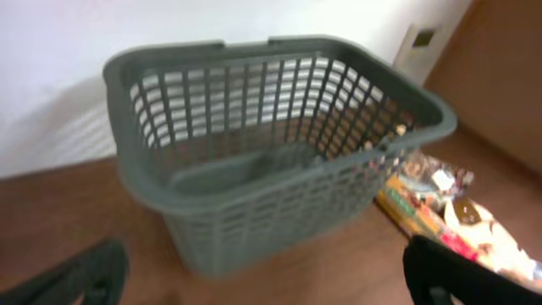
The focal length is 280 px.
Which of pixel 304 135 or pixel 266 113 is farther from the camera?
pixel 304 135

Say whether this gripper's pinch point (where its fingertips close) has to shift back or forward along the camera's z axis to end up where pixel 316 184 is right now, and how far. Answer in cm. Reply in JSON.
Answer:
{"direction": "forward", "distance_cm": 20.4}

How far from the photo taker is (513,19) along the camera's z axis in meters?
0.76

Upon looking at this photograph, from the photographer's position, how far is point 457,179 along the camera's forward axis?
0.65 metres

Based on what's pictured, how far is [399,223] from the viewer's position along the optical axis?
0.58 m

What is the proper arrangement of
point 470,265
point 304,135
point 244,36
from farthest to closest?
point 304,135 → point 244,36 → point 470,265

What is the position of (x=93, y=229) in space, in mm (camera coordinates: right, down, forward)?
(-315, 134, 482)

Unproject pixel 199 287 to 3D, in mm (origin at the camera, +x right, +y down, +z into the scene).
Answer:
(-116, 215, 438)

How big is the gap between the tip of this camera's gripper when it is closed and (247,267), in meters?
0.41

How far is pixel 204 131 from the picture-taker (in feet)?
1.75

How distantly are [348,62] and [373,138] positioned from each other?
0.519 feet

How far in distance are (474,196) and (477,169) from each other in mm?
116

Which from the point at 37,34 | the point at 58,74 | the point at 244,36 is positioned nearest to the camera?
the point at 37,34

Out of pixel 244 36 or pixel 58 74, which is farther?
pixel 244 36

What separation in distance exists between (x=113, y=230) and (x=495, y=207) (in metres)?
0.84

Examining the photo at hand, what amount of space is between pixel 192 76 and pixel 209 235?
26.7cm

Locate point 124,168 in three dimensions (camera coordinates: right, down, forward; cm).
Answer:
(-13.2, 1.3, 24.4)

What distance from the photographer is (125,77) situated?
358mm

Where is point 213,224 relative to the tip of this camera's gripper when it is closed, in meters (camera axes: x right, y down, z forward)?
(-0.054, 0.034, 0.166)

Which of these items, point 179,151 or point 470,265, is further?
point 179,151

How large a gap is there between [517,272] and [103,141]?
85.9 centimetres

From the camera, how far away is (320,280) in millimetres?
474

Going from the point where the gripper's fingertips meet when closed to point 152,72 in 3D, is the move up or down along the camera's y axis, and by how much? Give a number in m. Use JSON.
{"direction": "up", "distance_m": 0.149}

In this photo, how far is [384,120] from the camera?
1.657ft

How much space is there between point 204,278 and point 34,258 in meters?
0.27

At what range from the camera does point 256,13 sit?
54.3 cm

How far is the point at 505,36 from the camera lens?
0.78m
